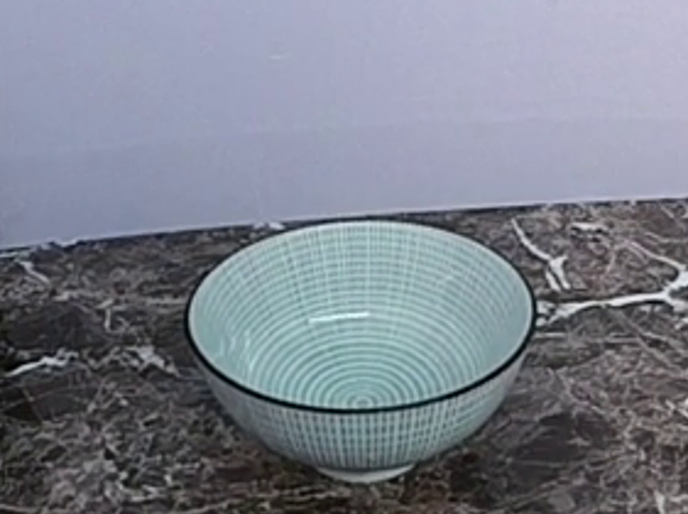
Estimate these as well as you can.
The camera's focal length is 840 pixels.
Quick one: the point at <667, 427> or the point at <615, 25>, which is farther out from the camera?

My answer is the point at <615, 25>.

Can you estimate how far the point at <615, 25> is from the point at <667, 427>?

About 24.4 centimeters, straight-line.

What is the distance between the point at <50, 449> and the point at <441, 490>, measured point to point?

Somewhere around 14.5 centimeters.

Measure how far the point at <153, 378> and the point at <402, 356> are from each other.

Approximately 10.6 centimeters.

